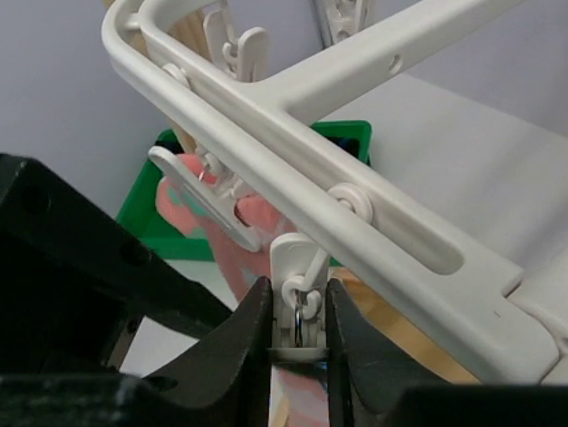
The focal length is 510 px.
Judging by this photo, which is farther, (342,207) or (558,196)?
(558,196)

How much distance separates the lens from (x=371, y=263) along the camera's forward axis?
0.322 ft

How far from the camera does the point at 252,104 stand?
0.439 feet

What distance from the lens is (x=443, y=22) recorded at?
163mm

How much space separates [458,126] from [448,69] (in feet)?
0.354

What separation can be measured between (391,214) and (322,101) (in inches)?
2.10

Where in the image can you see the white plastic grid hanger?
(405, 238)

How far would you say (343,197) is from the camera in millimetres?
112

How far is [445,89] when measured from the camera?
86.7 cm

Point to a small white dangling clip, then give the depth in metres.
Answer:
(299, 258), 0.123 metres

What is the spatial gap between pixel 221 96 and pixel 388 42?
55 mm

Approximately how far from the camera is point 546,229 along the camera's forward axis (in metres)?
0.642

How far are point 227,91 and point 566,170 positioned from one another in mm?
690

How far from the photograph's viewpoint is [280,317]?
0.131 m

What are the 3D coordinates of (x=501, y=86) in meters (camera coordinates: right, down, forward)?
(0.338, -0.198, 0.774)

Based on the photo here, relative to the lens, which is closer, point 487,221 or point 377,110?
point 487,221

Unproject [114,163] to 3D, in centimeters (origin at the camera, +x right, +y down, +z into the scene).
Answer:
(-28.5, -8.3, 86.8)

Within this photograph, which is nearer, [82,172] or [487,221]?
[487,221]

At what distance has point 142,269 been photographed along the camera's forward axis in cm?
16.3
